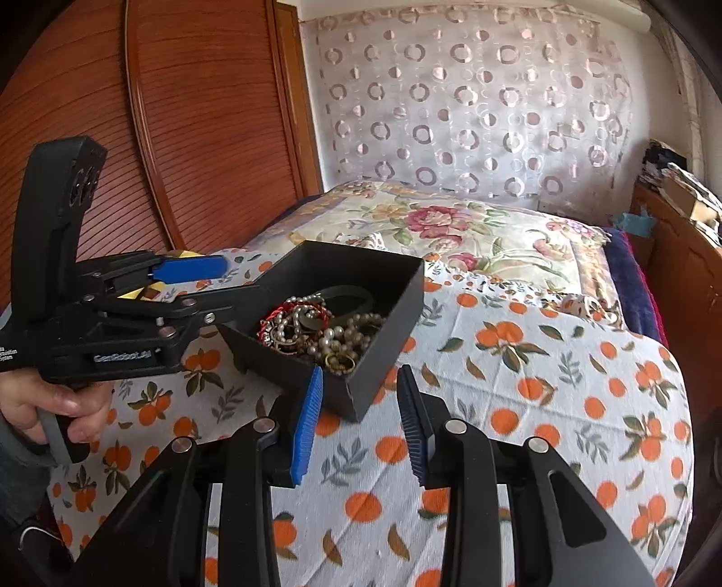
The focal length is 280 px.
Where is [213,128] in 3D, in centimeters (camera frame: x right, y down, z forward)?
(-53.6, -64.6, 76.5)

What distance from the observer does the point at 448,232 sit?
37.13 inches

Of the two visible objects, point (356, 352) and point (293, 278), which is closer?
point (356, 352)

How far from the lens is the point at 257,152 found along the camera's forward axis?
99.5 cm

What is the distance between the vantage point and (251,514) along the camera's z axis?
43 mm

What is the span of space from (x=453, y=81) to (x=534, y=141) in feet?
2.169

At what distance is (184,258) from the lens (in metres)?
0.170

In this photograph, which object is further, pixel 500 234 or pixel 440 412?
pixel 500 234

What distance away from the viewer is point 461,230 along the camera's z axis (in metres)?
0.947

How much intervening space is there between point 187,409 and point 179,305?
5.42 inches

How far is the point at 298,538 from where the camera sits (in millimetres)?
118

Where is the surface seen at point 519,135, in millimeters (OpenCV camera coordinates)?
(1047, -1103, 1346)

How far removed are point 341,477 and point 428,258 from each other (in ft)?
2.089

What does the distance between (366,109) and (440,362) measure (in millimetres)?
2109

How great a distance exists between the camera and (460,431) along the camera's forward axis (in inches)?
3.00

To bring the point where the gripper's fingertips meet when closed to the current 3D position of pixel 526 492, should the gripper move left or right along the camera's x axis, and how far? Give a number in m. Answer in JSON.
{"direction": "right", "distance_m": 0.047}

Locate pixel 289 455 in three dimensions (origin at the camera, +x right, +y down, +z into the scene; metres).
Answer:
(-0.018, 0.040, 0.064)

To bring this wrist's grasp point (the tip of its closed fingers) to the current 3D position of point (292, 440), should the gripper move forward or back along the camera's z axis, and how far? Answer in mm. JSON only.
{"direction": "back", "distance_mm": 60}

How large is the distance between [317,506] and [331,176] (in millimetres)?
2389

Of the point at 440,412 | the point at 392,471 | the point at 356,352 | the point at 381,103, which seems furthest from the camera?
the point at 381,103

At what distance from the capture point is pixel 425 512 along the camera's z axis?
0.125m

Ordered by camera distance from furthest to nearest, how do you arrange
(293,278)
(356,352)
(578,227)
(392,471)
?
(578,227), (293,278), (356,352), (392,471)

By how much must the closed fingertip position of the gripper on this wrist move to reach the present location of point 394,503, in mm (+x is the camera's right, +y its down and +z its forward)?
(19, 80, 3)

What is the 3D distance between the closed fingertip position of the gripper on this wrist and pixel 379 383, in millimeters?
64

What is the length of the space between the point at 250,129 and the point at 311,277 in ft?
3.326

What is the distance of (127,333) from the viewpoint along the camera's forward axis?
8.7 cm
